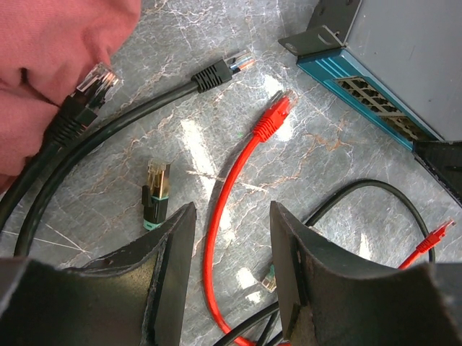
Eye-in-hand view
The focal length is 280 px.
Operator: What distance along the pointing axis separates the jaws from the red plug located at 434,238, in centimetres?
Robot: 4.2 cm
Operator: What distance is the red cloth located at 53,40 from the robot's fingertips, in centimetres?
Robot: 10.7 cm
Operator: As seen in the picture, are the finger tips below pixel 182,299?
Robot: No
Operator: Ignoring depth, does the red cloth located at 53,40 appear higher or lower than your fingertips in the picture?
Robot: Higher
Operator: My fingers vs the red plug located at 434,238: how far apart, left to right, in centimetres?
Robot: Right: 19.2 cm
